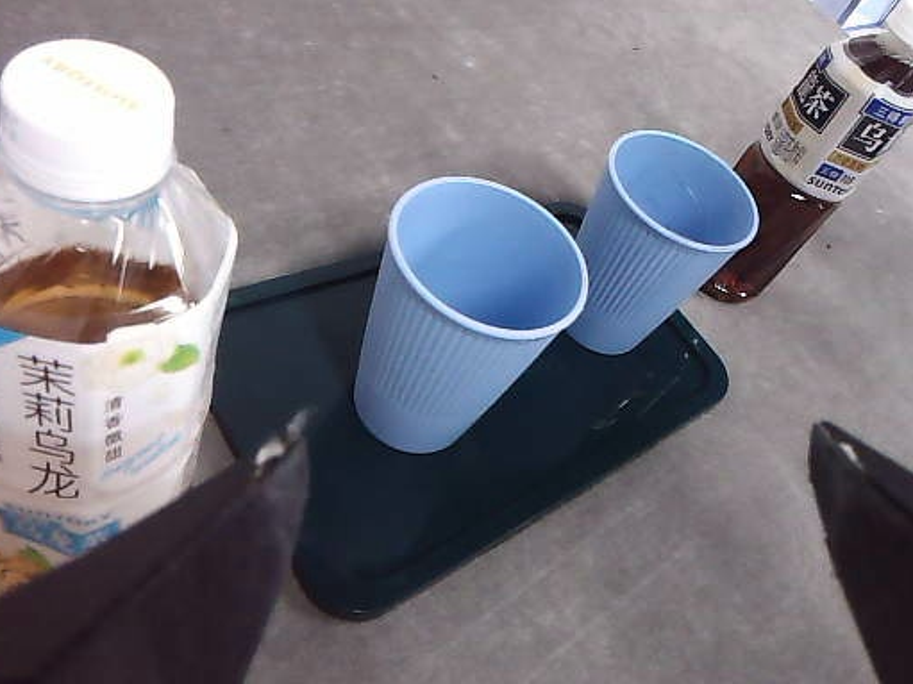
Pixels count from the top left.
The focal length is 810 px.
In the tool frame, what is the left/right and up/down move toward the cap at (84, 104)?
9.1 cm to the left / 4.4 cm up.
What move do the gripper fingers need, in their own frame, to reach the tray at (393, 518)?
7.2 cm to the left / 15.7 cm down / 18.3 cm forward.
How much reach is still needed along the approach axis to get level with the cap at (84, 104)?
Roughly 4.9 cm.
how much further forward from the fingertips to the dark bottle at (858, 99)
Roughly 33.0 cm.
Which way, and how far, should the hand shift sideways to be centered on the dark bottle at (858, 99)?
15.8 cm to the right.
